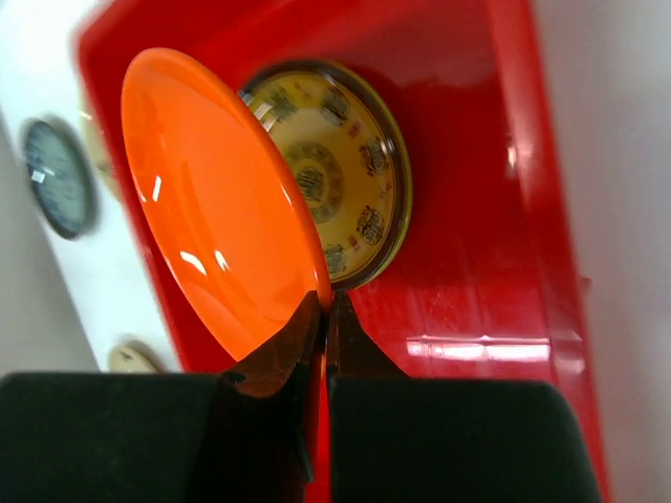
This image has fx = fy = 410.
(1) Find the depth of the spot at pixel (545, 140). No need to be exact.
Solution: The spot at pixel (545, 140) sits 14 centimeters from the camera.
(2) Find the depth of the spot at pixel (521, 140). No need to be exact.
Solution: The spot at pixel (521, 140) sits 15 centimeters from the camera.
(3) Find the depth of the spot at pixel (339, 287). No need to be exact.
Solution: The spot at pixel (339, 287) sits 28 centimeters from the camera.
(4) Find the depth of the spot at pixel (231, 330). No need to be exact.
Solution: The spot at pixel (231, 330) sits 21 centimeters from the camera.
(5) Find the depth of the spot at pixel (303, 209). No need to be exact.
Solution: The spot at pixel (303, 209) sits 13 centimeters from the camera.
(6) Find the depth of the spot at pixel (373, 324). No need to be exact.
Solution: The spot at pixel (373, 324) sits 30 centimeters from the camera.
